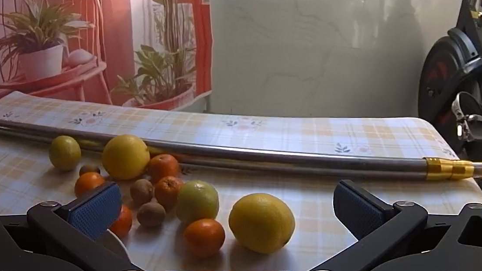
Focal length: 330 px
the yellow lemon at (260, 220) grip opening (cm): 6.0
